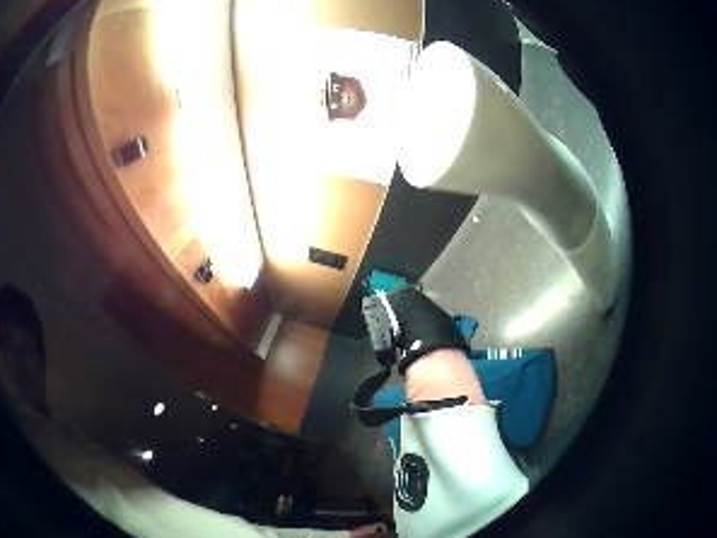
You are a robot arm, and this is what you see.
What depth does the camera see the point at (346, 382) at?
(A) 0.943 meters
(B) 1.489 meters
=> A
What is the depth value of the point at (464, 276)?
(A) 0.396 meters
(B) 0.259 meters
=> A
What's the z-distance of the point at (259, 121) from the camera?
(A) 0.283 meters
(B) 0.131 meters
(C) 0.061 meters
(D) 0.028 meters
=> A
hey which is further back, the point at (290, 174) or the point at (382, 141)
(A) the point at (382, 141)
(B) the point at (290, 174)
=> B
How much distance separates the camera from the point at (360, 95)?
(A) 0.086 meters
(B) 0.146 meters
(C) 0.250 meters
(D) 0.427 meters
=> C
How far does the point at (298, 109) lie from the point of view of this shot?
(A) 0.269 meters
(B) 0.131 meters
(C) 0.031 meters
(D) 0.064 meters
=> A
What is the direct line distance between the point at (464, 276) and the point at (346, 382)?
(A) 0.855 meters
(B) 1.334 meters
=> A
